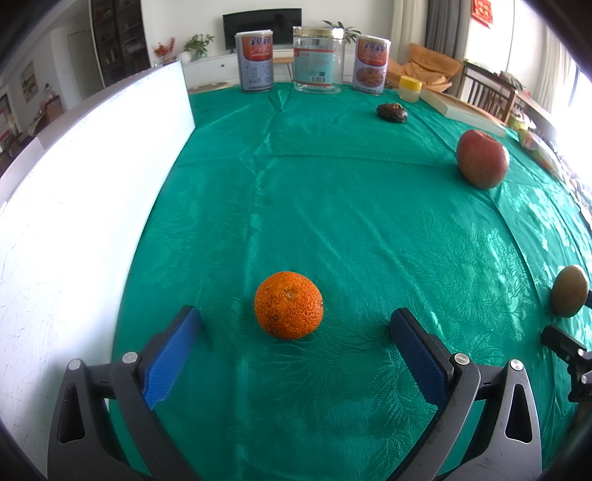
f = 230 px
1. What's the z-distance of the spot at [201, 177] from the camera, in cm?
18.4
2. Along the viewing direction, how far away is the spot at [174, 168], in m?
0.196
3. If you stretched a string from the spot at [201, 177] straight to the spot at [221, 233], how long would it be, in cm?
7.3
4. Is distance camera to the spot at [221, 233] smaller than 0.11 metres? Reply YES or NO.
NO
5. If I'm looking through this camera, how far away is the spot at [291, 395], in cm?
9.0
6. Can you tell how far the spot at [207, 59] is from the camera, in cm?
175.0
